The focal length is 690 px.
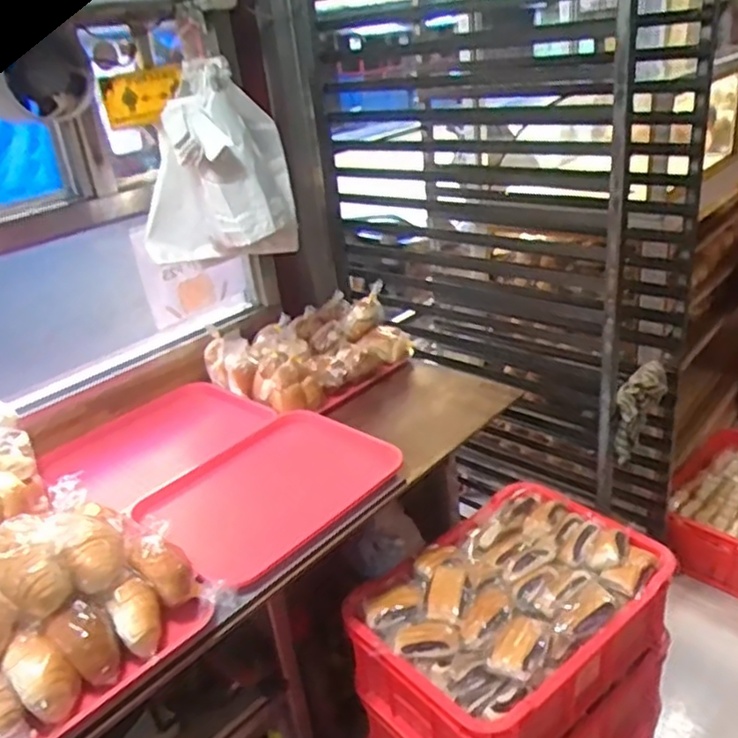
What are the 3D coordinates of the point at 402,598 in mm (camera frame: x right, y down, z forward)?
(57, 396, 1196)

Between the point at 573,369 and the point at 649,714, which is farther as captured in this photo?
the point at 573,369

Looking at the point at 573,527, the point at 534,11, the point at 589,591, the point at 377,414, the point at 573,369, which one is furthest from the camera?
the point at 534,11

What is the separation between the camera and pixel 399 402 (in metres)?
1.451

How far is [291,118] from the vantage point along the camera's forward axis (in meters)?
1.605

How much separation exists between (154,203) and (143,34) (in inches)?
13.13

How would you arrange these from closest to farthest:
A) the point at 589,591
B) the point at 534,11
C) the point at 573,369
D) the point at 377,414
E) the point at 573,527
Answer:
the point at 589,591, the point at 573,527, the point at 377,414, the point at 573,369, the point at 534,11

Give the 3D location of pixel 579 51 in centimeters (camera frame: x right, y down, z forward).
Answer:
(79.6, -120.3, 262.7)

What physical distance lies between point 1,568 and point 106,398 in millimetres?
587

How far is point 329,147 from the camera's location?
1660 mm

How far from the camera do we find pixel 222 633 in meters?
0.957

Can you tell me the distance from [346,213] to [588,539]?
1607 mm

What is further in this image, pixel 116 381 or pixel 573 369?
pixel 573 369

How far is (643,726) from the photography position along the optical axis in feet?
4.381

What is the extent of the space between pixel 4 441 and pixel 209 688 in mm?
539

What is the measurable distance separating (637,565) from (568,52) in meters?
2.062

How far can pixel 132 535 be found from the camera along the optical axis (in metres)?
1.033

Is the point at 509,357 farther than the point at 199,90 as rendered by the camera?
Yes

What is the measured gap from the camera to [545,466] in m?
2.132

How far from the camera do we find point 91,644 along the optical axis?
0.846 metres

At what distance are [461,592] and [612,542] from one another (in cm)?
29.5

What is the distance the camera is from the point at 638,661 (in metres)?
1.257

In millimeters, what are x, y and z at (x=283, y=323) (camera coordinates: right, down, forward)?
(-194, -103, 1568)
